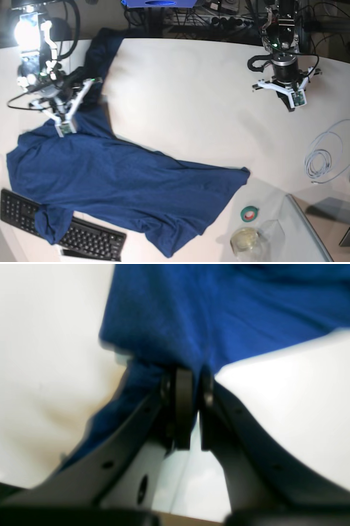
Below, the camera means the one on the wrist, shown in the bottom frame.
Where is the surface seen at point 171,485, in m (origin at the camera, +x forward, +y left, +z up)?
(0.201, 0.003, -0.091)

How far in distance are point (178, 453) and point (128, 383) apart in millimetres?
83

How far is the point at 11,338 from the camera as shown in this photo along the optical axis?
0.163 m

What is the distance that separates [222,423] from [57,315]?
15.1cm

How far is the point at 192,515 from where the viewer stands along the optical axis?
0.692 feet

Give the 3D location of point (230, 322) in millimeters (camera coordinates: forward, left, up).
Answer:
(149, -42, 55)

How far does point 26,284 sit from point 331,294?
8.95 inches

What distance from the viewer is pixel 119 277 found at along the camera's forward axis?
145 millimetres

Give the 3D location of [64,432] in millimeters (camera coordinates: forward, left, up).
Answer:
(185, 97, -33)

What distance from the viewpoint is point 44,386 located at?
6.83 inches

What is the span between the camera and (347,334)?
0.158 meters

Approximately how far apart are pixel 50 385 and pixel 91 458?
0.450ft

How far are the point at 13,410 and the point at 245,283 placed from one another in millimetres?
213

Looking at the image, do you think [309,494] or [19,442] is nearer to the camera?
[309,494]

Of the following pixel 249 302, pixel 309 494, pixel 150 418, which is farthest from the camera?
pixel 249 302

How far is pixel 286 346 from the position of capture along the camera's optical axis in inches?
6.18

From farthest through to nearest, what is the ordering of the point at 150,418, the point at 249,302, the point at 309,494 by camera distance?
the point at 249,302
the point at 150,418
the point at 309,494

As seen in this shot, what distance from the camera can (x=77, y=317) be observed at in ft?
0.520

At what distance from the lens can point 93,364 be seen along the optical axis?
16.8 centimetres

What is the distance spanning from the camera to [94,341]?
163mm

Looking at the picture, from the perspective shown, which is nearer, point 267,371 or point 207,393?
point 207,393

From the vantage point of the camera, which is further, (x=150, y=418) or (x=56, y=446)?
(x=56, y=446)

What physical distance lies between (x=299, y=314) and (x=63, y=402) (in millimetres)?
204
